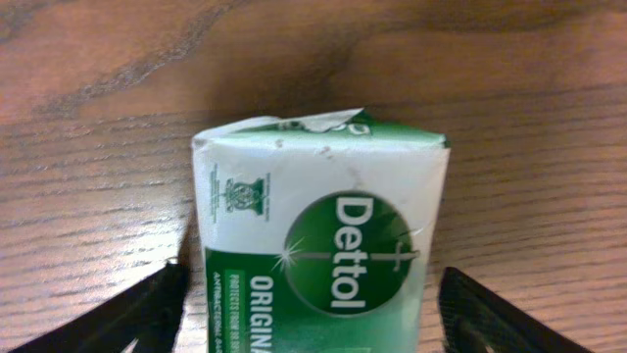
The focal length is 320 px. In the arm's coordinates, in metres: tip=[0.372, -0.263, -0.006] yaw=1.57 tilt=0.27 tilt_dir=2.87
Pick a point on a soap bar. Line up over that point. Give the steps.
Soap bar: pixel (328, 235)
Where the gripper would land: (309, 291)
Error right in the image ≈ 0.002 m
Error up in the image ≈ 0.027 m
Image right, in the arm's axes = (cos(yaw), sin(yaw)) = (cos(1.57), sin(1.57)) = (0.001, 1.000)
Image up, in the arm's axes = (-sin(yaw), cos(yaw)) = (-1.000, 0.001)
Move = error right * image right + error up * image up = 0.002 * (0.001, 1.000) + 0.027 * (-1.000, 0.001) = (-0.027, 0.002) m
Target = tip + move = (0.372, -0.263) + (-0.027, 0.002) = (0.345, -0.261) m
Distance to move = sqrt((-0.027)^2 + 0.002^2) = 0.027 m
Lined up before moving (within 0.02 m)? 0.027 >= 0.02, so no
